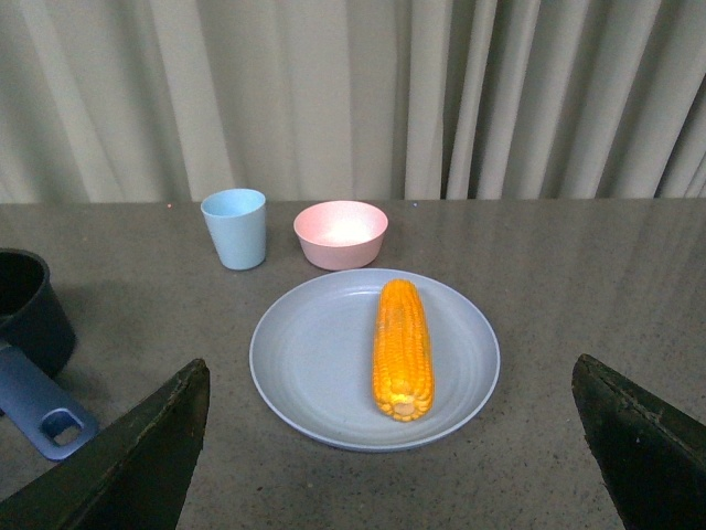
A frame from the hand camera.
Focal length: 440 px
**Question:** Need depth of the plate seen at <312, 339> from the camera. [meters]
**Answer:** Roughly 0.434 m from the viewpoint.

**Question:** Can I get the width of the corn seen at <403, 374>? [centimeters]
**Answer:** 4.9 cm, roughly.

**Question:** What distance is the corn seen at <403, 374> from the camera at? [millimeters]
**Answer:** Around 340 mm.

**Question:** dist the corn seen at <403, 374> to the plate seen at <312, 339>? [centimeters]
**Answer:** Close to 12.3 cm.

